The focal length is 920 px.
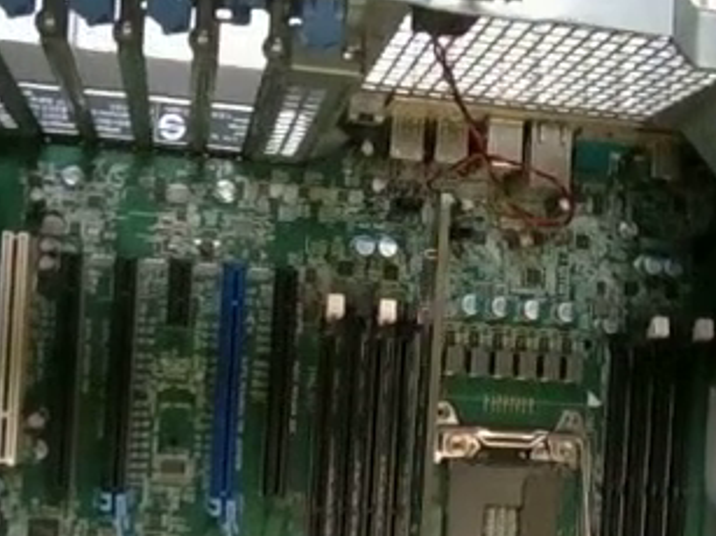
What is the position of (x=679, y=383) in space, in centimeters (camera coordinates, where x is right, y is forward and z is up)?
(13.8, 39.3, -5.0)

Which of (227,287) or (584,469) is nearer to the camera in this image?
(227,287)

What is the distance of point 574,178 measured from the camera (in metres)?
0.397

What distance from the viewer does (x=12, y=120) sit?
1.095ft

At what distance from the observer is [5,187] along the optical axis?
35.1 cm

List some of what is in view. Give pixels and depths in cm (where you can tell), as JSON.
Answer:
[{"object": "ram", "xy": [425, 406]}, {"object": "socket", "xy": [500, 518], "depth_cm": 37.1}]

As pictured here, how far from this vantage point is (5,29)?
0.254m

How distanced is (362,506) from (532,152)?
153mm

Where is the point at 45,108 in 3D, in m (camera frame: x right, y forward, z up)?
(-0.107, 0.320, 0.054)

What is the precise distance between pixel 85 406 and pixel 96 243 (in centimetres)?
6.3

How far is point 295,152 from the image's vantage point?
35.5 centimetres

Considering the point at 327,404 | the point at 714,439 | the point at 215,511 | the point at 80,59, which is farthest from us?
the point at 714,439

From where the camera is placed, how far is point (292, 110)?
30.4cm

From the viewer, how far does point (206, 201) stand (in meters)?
0.366

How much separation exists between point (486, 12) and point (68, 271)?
18.9 cm

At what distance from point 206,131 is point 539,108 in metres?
0.124

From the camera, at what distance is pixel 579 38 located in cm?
28.7
